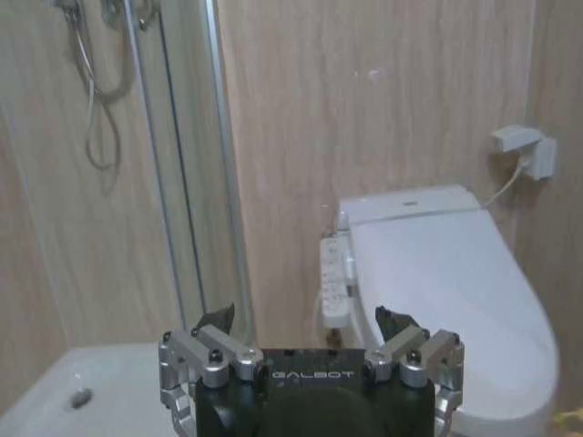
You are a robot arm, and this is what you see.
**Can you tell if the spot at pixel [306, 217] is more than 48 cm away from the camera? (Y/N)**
Y

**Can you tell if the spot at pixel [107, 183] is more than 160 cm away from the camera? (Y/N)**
N

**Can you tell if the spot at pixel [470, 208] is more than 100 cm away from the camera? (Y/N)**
N

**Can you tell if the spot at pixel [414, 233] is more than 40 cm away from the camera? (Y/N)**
Y

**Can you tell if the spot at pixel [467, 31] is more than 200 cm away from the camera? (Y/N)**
N

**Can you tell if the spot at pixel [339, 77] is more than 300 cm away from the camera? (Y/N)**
N

